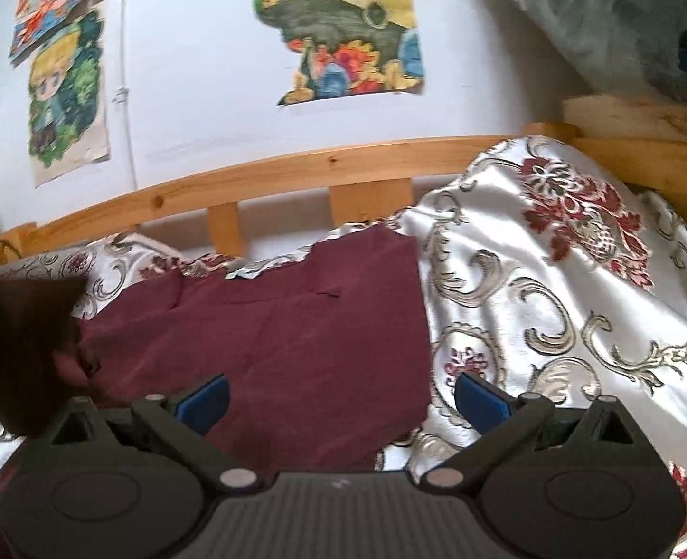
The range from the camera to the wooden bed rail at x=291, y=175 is 0.486 metres.
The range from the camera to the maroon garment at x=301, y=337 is 0.291 metres.
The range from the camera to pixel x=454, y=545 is 0.038 metres.
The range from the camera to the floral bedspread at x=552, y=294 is 0.235 metres.
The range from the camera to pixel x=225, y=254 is 0.526 metres.
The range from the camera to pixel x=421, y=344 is 0.246 metres.
